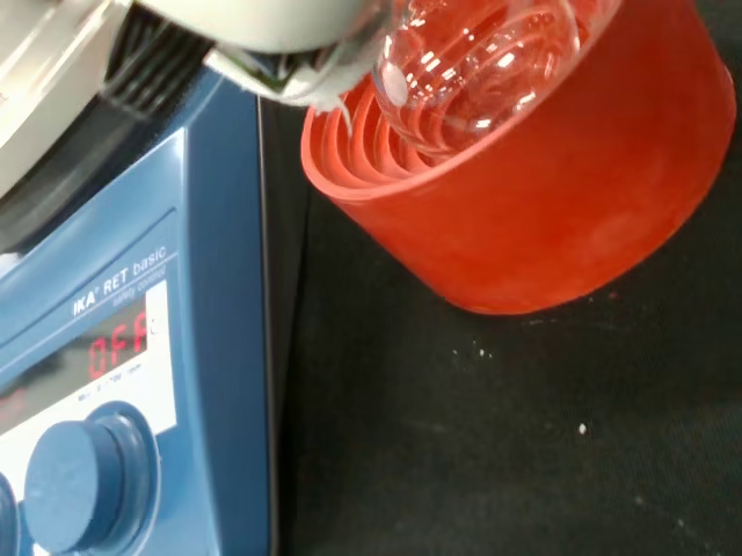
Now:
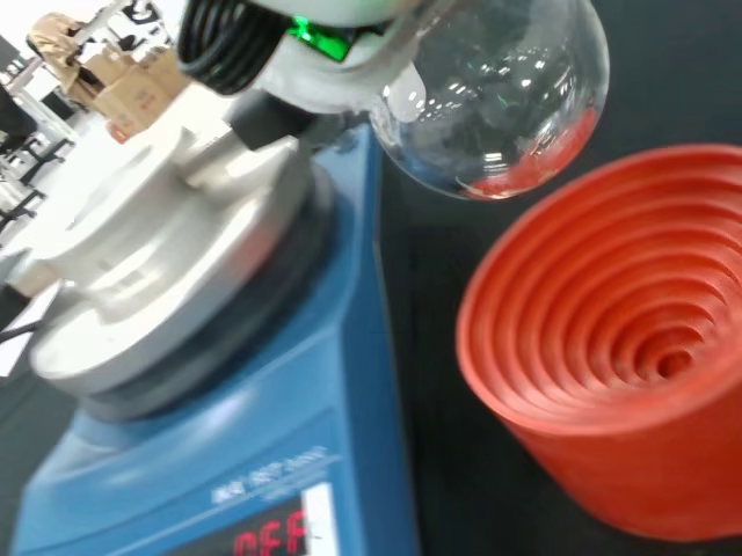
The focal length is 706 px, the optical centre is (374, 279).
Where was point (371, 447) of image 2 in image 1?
[216, 246]
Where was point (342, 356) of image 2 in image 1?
[187, 156]
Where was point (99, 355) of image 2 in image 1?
out of view
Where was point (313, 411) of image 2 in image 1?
[157, 214]
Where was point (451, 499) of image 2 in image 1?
[326, 306]
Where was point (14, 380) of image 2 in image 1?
out of view
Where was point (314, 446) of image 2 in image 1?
[156, 247]
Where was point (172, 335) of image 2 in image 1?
[24, 152]
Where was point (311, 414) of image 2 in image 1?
[154, 216]
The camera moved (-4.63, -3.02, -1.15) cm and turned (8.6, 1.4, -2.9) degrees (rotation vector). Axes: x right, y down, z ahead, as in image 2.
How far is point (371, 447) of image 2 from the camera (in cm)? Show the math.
Same point in image 1: (216, 246)
Lens distortion: small
Without the rotation = (216, 246) rotated by (-8.6, -1.4, 2.9) degrees = (196, 344)
Shift in x = 196 - 371 = -175 px
Pixels from centre = 196 - 374 = -178 px
Depth = (focal length · move right - pixels from centre · move ahead) / shift = (706 · (-4.63) - (-178) · (-1.15)) / (-175) = (-3268.78 - 204.7) / (-175) = -3473.48 / (-175) = 19.8 cm
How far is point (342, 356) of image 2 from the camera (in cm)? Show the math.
Same point in image 1: (187, 156)
Lens distortion: small
Without the rotation = (187, 156) rotated by (-8.6, -1.4, 2.9) degrees = (175, 253)
Shift in x = 175 - 342 = -167 px
Pixels from centre = 175 - 374 = -199 px
Depth = (focal length · move right - pixels from centre · move ahead) / shift = (706 · (-4.63) - (-199) · (-1.15)) / (-167) = (-3268.78 - 228.85) / (-167) = -3497.63 / (-167) = 20.9 cm
